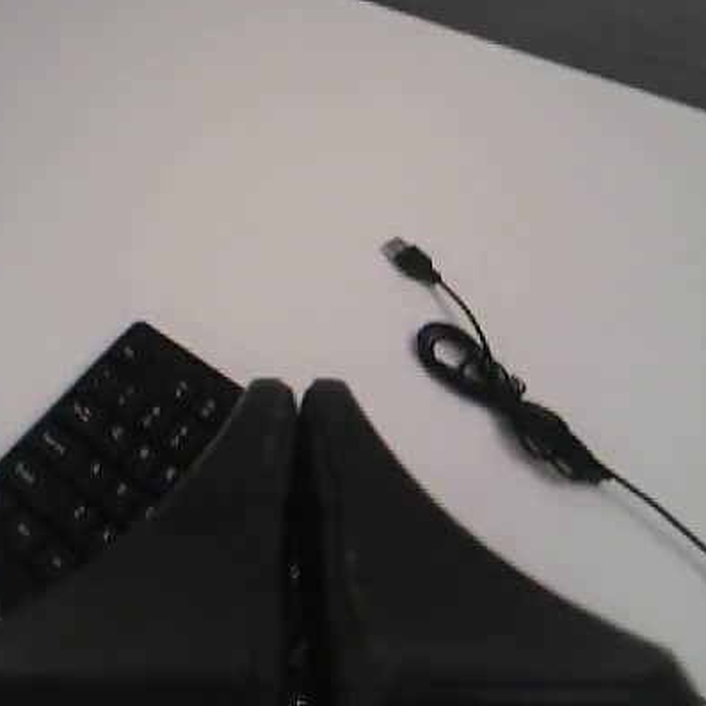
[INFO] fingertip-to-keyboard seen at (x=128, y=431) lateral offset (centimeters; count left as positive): 7.7
